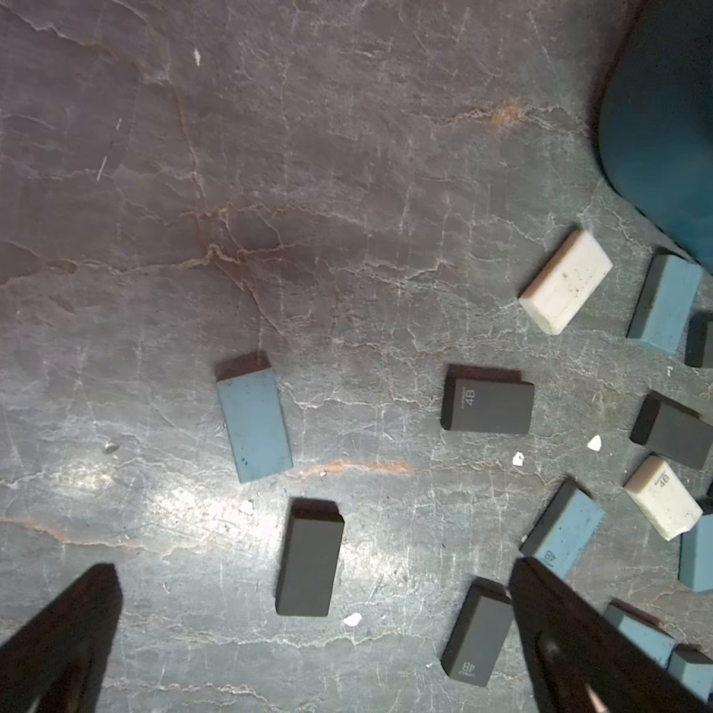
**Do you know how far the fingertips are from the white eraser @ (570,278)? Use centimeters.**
18.3 cm

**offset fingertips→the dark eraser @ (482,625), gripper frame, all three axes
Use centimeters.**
8.8 cm right, then 12.4 cm down, then 6.4 cm forward

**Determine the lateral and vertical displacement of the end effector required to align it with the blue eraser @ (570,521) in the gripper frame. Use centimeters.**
13.6 cm right, then 8.2 cm down

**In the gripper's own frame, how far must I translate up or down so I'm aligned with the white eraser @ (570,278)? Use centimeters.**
3.0 cm up

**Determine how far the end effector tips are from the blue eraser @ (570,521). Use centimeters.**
18.3 cm

